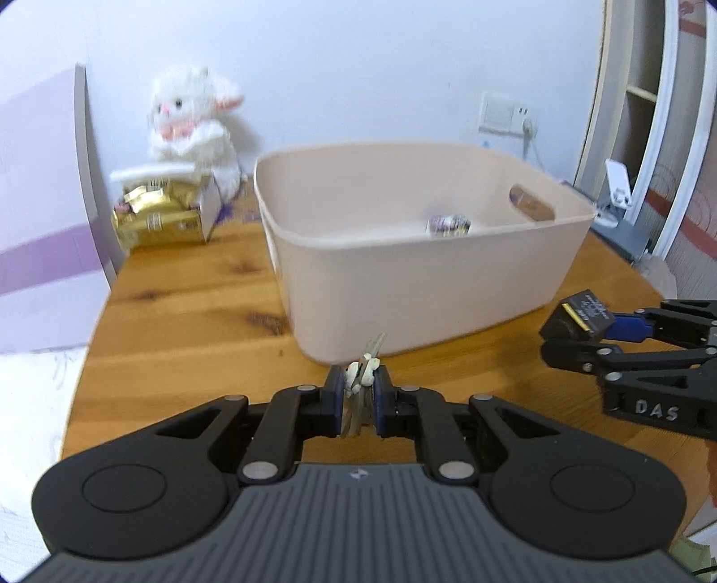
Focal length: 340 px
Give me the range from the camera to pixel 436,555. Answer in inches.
Depth: 1.5in.
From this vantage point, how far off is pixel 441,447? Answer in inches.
Pixel 441,447 sits about 2.7in away.
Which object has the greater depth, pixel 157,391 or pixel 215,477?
Pixel 157,391 lies farther out.
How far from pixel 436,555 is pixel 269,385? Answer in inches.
The distance is about 8.5in.
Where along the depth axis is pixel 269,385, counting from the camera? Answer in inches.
Around 9.3in.
